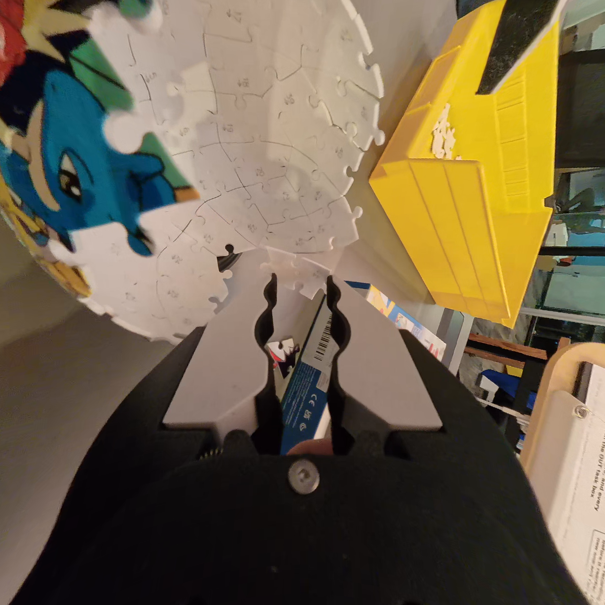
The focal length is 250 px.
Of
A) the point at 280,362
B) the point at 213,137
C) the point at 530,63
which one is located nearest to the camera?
the point at 213,137

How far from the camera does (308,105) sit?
0.104 m

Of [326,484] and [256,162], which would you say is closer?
[326,484]

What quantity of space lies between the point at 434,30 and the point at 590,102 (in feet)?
3.368

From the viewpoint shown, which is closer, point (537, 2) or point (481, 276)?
point (537, 2)

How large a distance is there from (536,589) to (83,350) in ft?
0.584

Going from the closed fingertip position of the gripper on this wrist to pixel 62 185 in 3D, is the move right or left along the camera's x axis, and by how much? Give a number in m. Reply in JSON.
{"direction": "left", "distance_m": 0.045}

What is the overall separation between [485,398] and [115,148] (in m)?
4.983

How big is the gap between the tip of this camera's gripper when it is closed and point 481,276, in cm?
24.2

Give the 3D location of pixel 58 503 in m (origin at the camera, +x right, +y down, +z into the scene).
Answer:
(-0.131, 0.108, 0.136)

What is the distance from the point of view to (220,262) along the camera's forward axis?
0.162m

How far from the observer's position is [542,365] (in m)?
1.401

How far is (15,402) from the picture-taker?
4.70 inches

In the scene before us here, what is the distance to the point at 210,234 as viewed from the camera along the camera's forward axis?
0.147m

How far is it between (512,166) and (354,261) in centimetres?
30.0

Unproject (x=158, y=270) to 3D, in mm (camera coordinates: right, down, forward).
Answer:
(-54, -12, 96)

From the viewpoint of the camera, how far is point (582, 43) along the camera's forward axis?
3436 mm

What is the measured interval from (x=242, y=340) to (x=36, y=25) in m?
0.076

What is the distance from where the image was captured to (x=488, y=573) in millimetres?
39

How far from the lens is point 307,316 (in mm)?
234

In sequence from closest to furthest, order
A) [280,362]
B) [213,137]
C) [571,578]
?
1. [571,578]
2. [213,137]
3. [280,362]

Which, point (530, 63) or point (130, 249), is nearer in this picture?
point (130, 249)

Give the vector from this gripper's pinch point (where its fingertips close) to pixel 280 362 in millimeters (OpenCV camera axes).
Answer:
(-19, 67, 66)

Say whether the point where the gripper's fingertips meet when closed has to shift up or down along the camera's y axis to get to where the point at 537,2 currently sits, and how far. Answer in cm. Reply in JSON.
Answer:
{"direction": "up", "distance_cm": 8.1}

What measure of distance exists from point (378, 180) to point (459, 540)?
26.0 centimetres

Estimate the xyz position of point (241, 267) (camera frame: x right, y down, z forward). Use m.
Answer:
(-0.044, -0.025, 0.182)

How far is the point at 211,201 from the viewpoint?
0.144m
